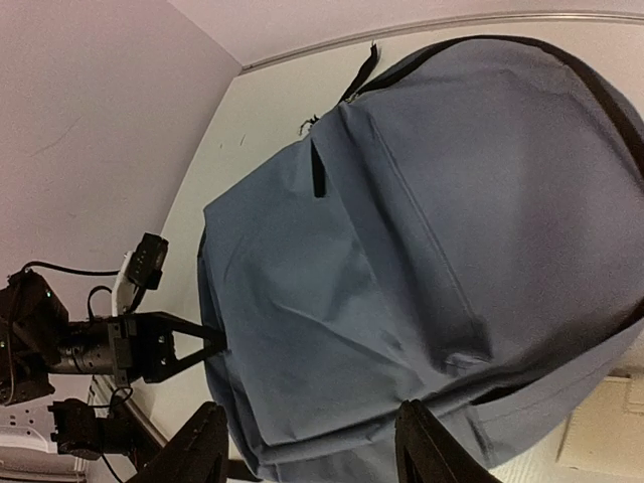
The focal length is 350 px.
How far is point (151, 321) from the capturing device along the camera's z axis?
28.9 cm

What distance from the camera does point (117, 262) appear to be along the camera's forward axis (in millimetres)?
611

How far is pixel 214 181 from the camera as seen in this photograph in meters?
0.60

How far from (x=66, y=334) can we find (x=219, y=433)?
27.9 cm

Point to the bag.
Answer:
(423, 222)

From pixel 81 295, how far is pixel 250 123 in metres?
0.46

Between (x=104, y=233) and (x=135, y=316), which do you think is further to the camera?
(x=104, y=233)

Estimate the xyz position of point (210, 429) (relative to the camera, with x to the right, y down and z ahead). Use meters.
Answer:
(-0.028, 0.050, 0.080)

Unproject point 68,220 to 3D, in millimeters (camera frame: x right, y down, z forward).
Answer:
(-450, -39, 525)

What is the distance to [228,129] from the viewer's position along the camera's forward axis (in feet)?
2.10

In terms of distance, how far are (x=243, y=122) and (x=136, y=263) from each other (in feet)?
1.33

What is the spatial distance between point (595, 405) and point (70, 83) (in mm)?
824

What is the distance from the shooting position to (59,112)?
47.5 cm

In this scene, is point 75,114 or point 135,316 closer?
point 135,316

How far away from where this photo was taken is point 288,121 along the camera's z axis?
1.757ft

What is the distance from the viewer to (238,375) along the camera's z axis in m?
0.30

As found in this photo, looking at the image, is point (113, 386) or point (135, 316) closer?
point (135, 316)

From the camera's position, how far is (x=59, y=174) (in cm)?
49.9
